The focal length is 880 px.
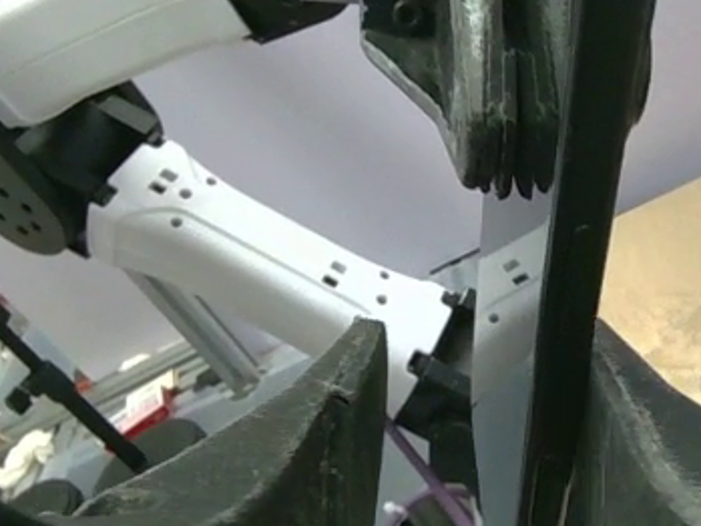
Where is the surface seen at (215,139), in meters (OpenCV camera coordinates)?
(-0.108, -0.103, 0.747)

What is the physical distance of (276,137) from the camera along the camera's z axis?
2.435 feet

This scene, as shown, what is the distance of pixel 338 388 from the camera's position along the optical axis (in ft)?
0.361

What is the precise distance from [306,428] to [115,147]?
1.346 ft

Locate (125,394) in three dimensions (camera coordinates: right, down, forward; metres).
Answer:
(-0.233, 0.139, 0.973)

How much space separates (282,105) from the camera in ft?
2.379

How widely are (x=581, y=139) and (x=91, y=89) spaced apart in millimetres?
354

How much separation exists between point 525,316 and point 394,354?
1.113ft

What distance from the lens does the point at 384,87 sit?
71.3 cm

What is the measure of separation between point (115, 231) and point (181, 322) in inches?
13.78

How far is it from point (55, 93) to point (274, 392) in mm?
437

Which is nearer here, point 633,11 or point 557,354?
point 633,11

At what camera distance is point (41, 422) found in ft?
3.293

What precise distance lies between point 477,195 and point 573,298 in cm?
66.8

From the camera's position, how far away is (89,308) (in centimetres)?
95.8

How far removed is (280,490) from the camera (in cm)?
7.9

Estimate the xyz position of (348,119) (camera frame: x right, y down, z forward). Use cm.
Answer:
(0.0, -11.9, 73.1)

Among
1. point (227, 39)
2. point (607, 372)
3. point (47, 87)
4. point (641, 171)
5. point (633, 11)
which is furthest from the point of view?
point (641, 171)

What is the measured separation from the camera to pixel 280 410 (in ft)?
0.343

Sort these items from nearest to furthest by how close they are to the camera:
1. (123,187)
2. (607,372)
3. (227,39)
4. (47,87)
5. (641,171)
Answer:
(607,372)
(227,39)
(47,87)
(123,187)
(641,171)

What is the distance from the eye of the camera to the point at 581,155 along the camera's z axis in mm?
102

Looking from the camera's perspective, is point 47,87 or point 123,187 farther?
point 123,187

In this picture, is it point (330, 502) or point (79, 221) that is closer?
point (330, 502)
